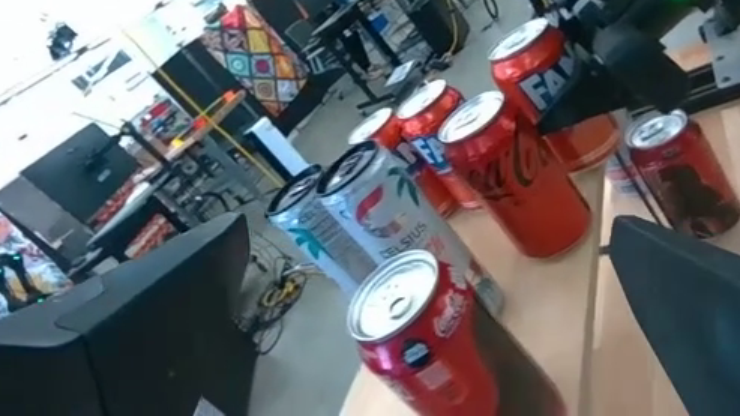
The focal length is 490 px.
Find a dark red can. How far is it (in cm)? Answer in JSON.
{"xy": [671, 152], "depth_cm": 42.1}
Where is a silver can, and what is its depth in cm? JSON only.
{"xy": [297, 214], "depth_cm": 34.2}
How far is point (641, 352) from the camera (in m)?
0.42
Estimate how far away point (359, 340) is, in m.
0.23
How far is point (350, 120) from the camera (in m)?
4.68
